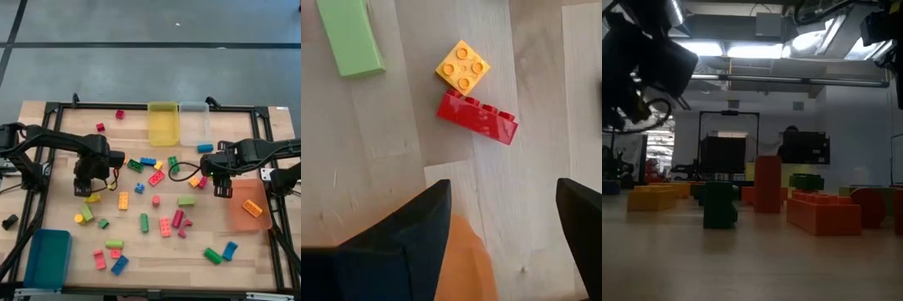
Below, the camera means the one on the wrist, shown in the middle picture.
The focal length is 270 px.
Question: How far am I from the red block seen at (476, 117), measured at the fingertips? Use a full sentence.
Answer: The distance from the fingertips to the red block seen at (476, 117) is 11.5 centimeters.

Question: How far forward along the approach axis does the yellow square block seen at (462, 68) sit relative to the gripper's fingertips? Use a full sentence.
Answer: The fingertips would draw level with the yellow square block seen at (462, 68) after a forward move of 12.9 centimeters.

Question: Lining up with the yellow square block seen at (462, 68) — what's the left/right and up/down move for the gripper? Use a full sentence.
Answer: The lateral and vertical move bringing the gripper in line with the yellow square block seen at (462, 68) is 2.4 centimeters left and 4.1 centimeters up.

